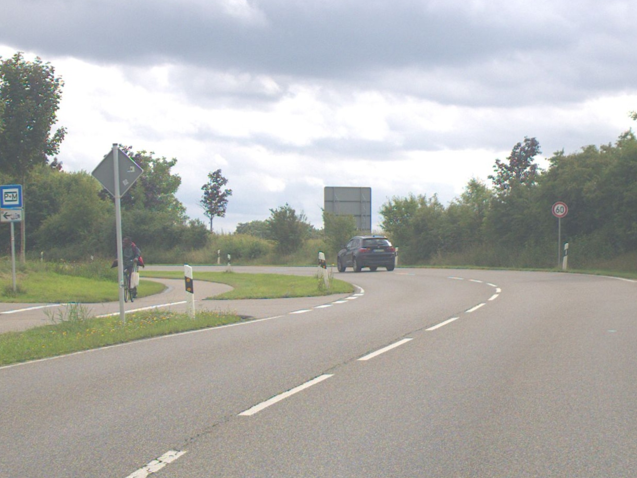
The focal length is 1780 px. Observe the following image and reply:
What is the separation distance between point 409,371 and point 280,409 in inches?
155

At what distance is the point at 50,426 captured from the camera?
42.3 feet

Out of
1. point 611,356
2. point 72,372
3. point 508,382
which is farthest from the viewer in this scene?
point 611,356

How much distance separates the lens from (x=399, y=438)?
12.3 metres

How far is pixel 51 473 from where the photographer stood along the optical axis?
34.5 ft

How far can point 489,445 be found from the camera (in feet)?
39.3

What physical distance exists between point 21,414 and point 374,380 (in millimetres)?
4140

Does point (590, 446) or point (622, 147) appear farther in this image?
point (622, 147)

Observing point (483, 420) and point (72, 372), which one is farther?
point (72, 372)

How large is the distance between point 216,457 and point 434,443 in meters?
1.68

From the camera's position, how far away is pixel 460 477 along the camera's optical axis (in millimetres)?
10424

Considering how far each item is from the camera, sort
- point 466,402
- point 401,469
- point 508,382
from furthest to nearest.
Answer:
point 508,382 > point 466,402 > point 401,469

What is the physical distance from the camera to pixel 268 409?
14105 millimetres

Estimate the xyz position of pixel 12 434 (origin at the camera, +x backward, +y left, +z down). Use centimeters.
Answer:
(-1235, 212, 135)

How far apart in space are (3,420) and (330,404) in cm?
272

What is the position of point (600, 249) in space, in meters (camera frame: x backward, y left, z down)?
(-72.66, -11.42, 0.45)

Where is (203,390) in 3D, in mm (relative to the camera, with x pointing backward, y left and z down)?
(-15778, 1017, 1333)

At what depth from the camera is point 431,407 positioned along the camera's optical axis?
14290 millimetres

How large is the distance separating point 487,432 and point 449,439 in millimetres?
344

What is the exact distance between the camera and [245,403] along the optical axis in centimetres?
1462

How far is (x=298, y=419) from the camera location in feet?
43.8

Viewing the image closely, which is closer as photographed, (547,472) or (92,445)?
(547,472)

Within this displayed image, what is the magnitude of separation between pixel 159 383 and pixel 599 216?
6180cm
